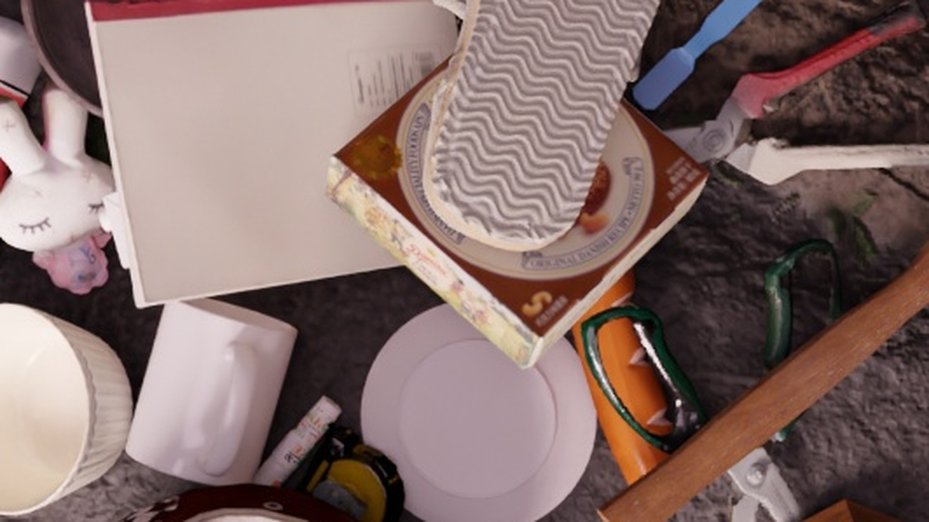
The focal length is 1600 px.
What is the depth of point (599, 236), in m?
0.817
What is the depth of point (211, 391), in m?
0.838
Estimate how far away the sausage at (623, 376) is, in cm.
88.2
